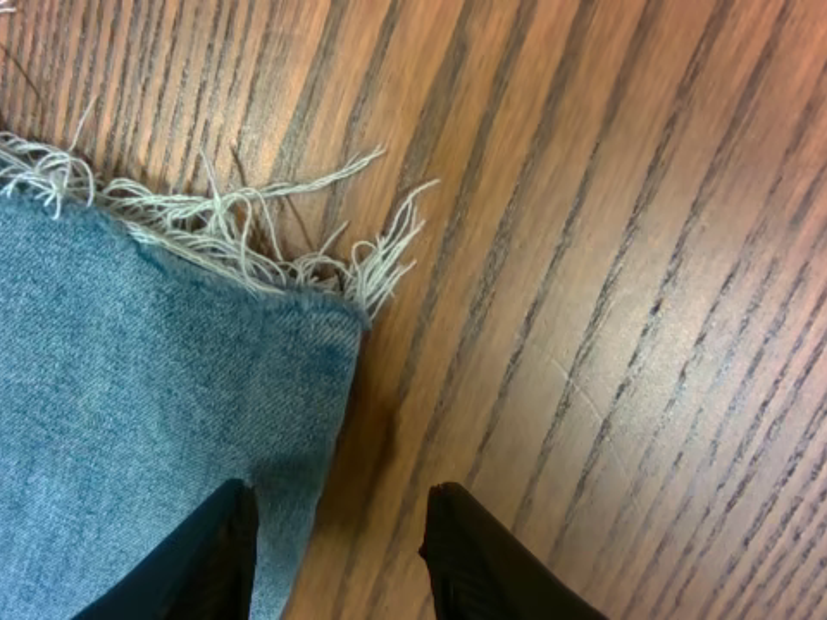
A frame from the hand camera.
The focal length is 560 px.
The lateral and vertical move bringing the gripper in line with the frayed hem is 2.6cm left and 4.1cm up.
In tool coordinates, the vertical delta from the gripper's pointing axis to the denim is 0.8cm up.
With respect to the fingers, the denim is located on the left.
